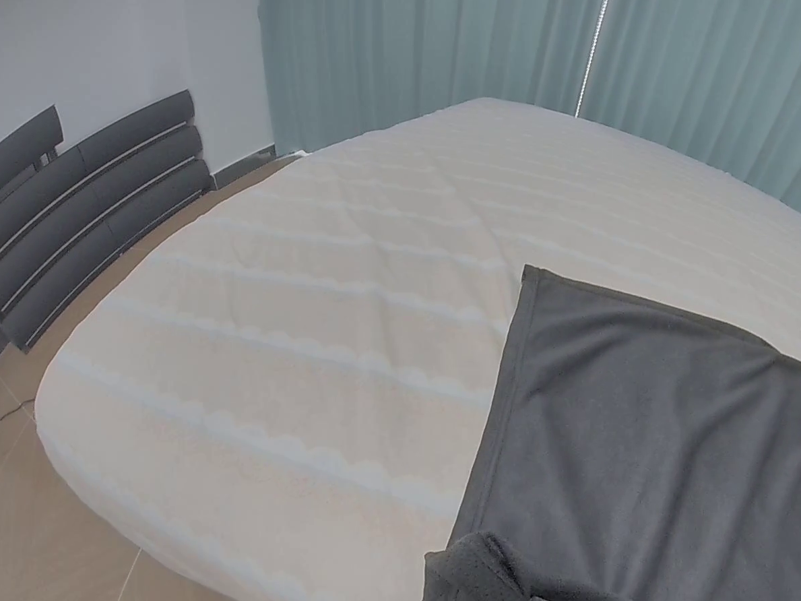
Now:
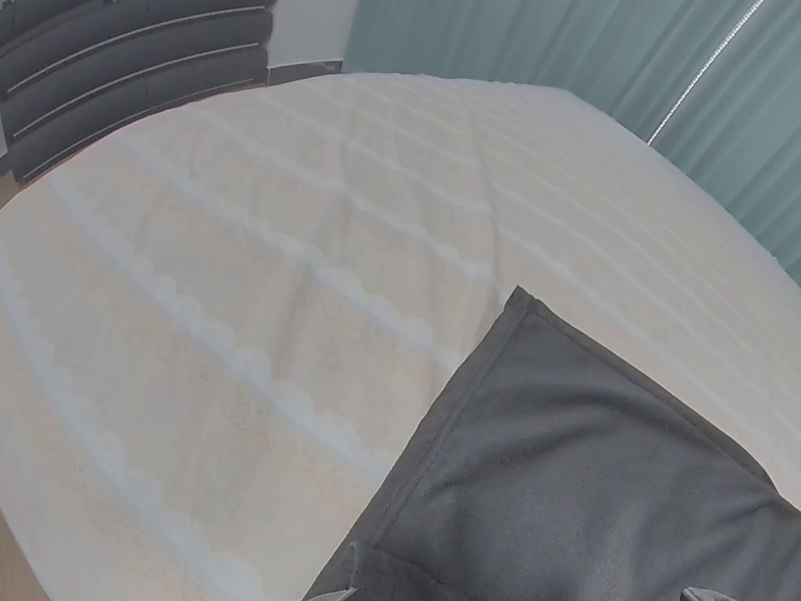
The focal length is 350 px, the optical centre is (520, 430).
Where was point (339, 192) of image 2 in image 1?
[368, 243]
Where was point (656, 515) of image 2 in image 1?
[682, 384]
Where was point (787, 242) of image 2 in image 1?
[736, 156]
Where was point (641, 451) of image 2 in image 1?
[656, 346]
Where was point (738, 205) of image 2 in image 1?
[677, 139]
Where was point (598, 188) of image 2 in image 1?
[551, 174]
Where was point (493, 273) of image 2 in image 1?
[504, 262]
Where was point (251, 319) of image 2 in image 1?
[358, 337]
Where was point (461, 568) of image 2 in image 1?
[561, 440]
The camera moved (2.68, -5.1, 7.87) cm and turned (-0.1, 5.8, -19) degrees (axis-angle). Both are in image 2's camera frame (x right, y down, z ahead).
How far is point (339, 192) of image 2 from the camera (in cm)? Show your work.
Match in image 1: (368, 243)
Lens distortion: too large to triangulate
Depth: about 22.2 cm
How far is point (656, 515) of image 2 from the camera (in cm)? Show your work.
Match in image 1: (682, 384)
Lens distortion: too large to triangulate
Depth: about 21.0 cm
